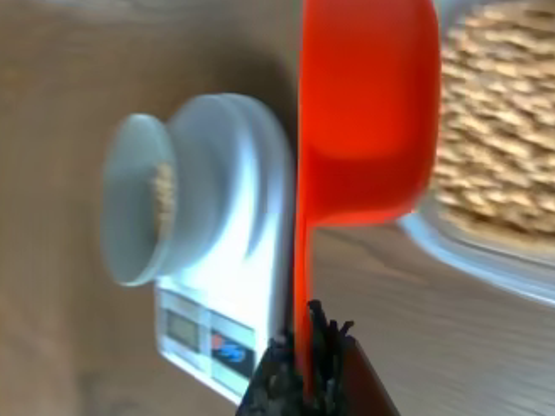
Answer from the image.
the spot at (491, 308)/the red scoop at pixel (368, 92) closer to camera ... The red scoop at pixel (368, 92)
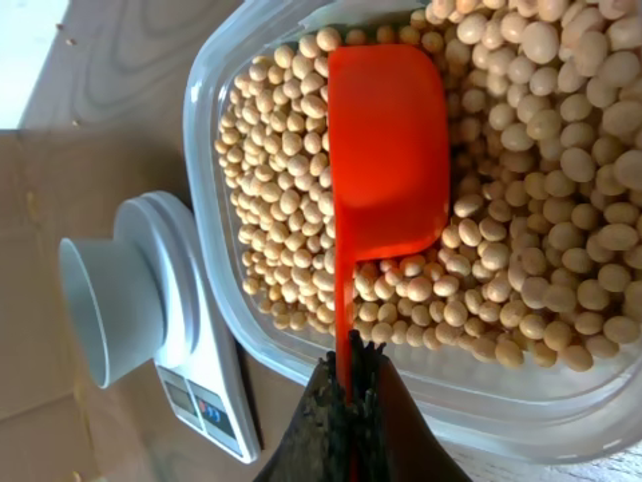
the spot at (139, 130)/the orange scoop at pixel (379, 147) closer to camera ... The orange scoop at pixel (379, 147)
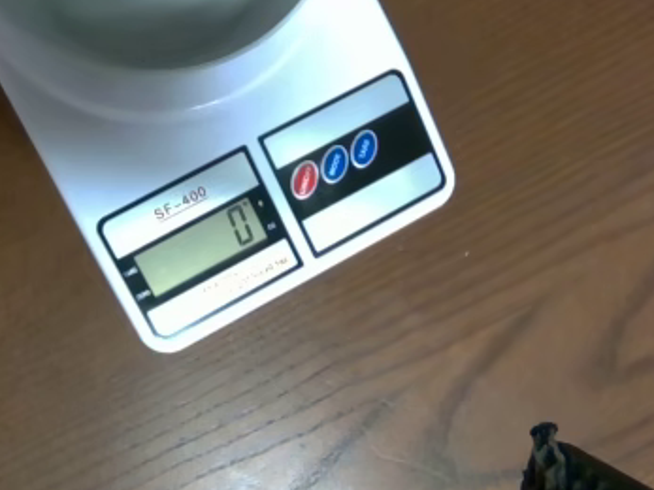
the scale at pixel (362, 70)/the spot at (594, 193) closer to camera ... The scale at pixel (362, 70)
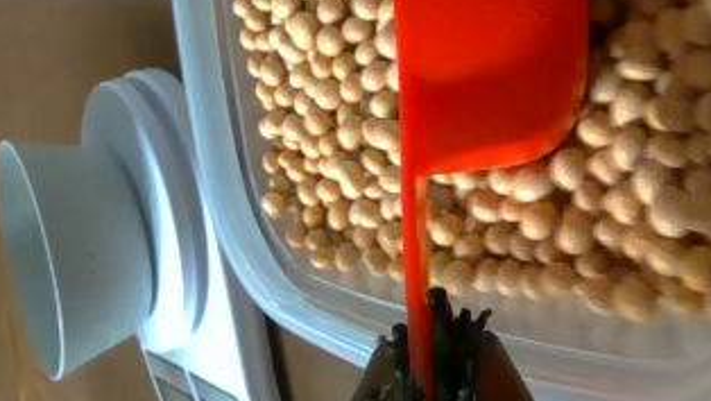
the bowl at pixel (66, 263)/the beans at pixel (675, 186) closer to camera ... The beans
